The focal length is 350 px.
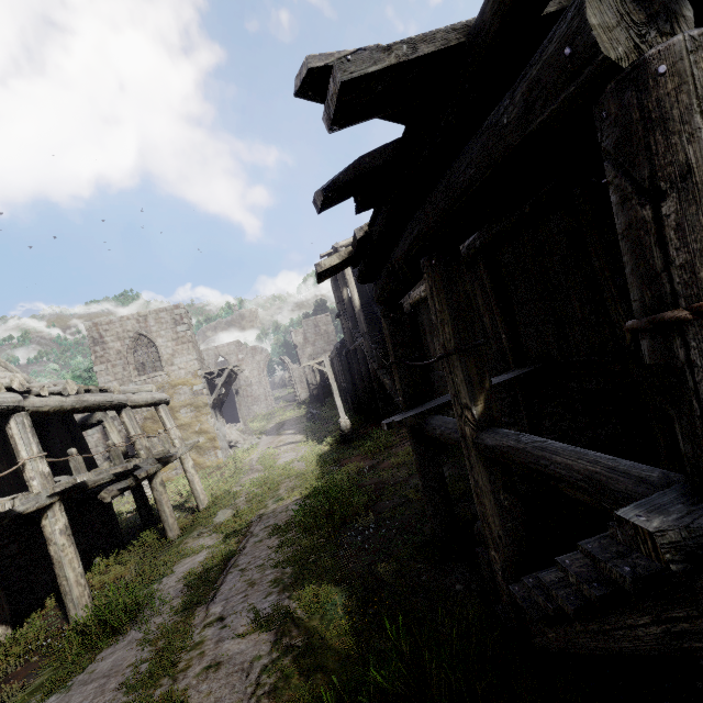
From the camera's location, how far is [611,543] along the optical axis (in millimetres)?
2023

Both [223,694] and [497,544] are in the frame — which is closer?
[497,544]

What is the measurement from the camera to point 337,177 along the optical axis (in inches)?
115

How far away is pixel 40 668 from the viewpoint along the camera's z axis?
6145 mm

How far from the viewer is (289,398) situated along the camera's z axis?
56.3m

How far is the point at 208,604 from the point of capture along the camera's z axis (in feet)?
20.1

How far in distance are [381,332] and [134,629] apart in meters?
19.8

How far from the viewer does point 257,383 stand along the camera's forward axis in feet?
158

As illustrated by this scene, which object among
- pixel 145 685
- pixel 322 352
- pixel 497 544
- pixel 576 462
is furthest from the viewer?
pixel 322 352

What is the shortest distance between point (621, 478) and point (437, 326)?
82.1 inches

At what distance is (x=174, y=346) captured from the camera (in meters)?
23.8

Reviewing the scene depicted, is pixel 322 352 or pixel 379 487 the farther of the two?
pixel 322 352

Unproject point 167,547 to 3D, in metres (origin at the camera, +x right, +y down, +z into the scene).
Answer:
(-5.43, 5.79, 10.38)

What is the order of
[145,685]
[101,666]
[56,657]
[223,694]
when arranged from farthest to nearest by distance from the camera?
[56,657] → [101,666] → [145,685] → [223,694]

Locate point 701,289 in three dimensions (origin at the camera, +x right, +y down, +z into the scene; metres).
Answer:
(1.28, -0.23, 1.29)

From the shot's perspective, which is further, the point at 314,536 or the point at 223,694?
the point at 314,536

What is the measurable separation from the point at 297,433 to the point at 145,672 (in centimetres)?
2131

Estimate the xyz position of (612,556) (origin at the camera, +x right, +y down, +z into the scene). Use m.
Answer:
(1.43, 1.12, 1.92)

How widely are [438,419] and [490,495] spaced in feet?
4.22

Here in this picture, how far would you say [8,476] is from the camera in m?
9.41

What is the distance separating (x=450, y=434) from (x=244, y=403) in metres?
44.6

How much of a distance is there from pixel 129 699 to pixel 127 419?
30.0ft

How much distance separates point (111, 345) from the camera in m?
23.0
